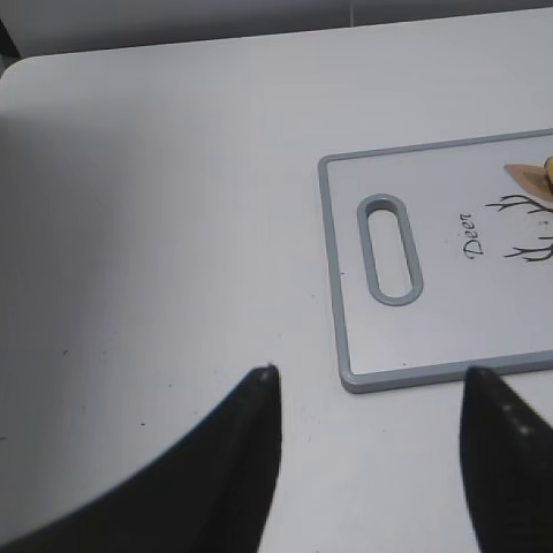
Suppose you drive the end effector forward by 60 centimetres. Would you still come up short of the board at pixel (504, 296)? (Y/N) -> N
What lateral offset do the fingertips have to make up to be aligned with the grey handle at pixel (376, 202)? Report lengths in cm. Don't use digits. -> Right: one centimetre
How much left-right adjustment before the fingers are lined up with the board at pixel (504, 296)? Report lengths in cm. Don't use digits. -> Right: ten centimetres
